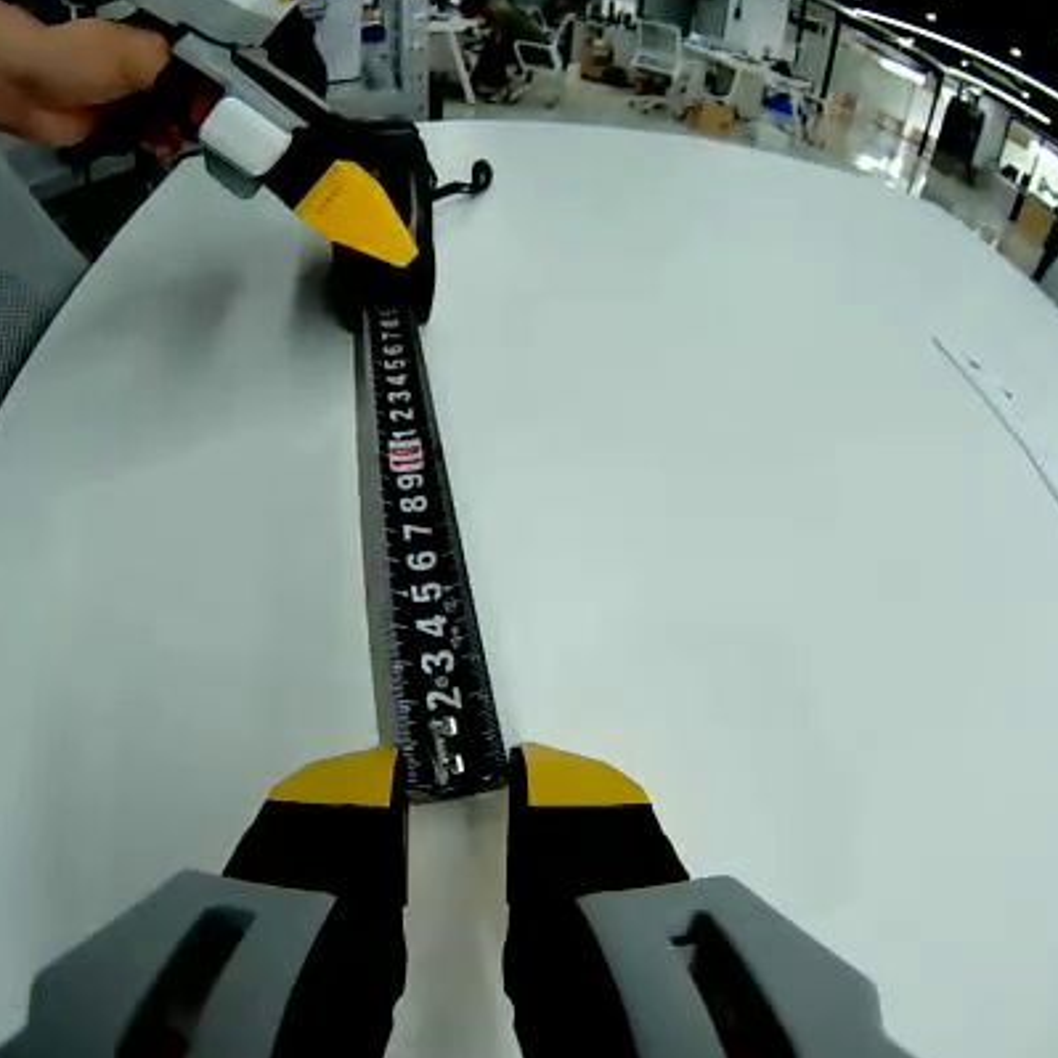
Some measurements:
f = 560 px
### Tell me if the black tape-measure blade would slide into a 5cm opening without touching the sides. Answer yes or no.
Yes

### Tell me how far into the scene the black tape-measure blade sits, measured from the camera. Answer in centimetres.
It's about 14.3cm away.

